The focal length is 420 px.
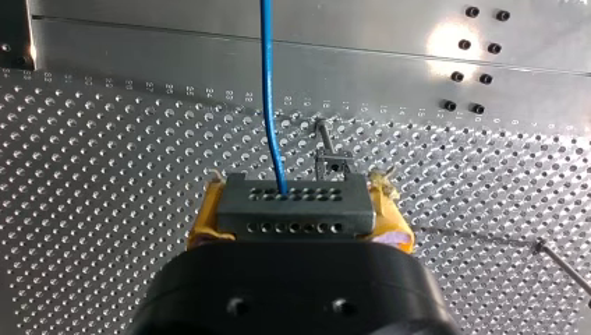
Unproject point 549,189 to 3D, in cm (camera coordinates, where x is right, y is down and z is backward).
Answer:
(29.0, 1.9, -47.5)

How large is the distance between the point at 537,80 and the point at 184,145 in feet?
1.219

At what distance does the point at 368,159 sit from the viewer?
0.458 meters

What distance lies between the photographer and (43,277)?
506 mm

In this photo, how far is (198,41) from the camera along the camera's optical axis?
15.99 inches

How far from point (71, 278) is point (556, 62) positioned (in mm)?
591

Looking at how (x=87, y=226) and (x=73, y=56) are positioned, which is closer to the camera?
(x=73, y=56)

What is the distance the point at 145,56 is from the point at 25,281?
0.320 m

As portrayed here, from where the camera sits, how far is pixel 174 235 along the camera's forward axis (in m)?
0.488

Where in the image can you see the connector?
(280, 182)

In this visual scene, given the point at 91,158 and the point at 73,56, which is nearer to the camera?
the point at 73,56

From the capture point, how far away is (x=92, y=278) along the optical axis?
509 mm

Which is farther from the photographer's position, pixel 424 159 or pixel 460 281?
pixel 460 281

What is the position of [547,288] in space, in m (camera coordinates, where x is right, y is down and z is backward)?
(0.319, 0.146, -0.529)

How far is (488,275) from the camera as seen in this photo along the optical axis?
1.704 feet

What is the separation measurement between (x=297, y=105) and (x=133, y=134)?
0.577 feet

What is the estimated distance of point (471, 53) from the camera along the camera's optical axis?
0.416 m

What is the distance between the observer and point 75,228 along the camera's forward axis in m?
0.482
